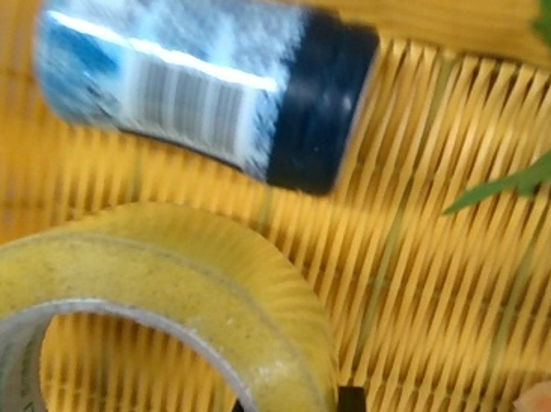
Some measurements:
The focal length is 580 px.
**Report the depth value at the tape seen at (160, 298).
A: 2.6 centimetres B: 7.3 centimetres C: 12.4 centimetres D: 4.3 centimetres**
C

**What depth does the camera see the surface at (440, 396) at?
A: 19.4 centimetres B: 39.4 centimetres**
A

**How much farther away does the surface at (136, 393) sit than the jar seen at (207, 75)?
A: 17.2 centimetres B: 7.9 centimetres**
B

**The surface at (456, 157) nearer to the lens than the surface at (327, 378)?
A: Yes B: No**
B

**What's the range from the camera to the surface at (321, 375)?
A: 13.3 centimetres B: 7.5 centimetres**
A

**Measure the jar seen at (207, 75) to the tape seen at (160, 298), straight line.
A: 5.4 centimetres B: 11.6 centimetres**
A

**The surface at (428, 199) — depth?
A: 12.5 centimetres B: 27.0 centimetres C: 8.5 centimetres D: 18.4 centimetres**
D

